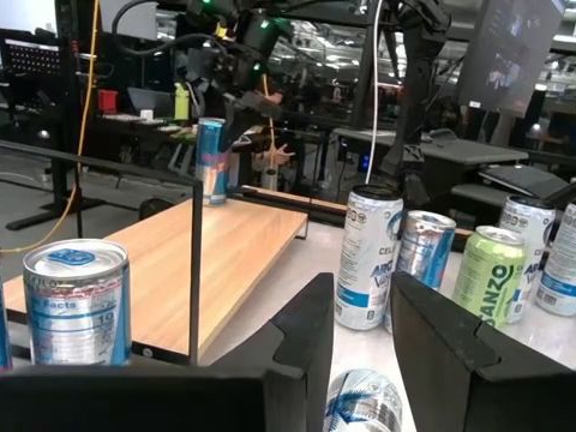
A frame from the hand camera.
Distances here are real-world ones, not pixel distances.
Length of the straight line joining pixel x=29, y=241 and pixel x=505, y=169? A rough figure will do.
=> 257 centimeters
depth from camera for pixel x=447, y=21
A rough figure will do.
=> 60 centimeters
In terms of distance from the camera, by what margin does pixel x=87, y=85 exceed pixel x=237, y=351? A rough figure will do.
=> 206 centimeters
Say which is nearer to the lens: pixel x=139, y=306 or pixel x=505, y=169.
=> pixel x=139, y=306
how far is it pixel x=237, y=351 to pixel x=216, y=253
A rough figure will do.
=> 41 centimeters
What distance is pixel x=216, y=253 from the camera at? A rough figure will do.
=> 47 centimeters
